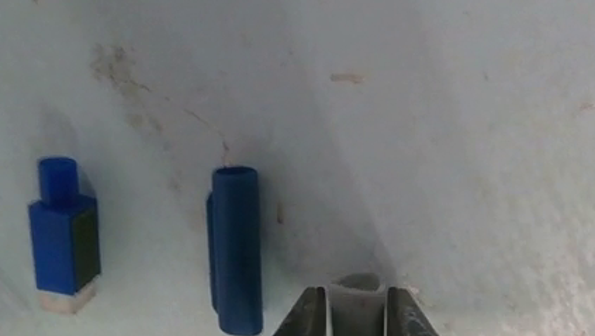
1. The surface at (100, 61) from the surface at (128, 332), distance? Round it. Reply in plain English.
Roughly 0.07 metres.
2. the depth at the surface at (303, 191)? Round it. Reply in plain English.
That's 0.15 metres.
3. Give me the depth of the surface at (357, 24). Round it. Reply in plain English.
I'd say 0.14 metres.
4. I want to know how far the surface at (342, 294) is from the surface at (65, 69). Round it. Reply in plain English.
Somewhere around 0.09 metres.
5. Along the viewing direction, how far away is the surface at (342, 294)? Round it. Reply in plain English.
Roughly 0.14 metres.
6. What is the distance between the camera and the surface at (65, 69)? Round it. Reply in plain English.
Its depth is about 0.16 metres.
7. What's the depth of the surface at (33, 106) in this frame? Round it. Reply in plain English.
Depth: 0.16 metres.
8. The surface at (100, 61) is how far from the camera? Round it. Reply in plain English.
Its depth is about 0.15 metres.
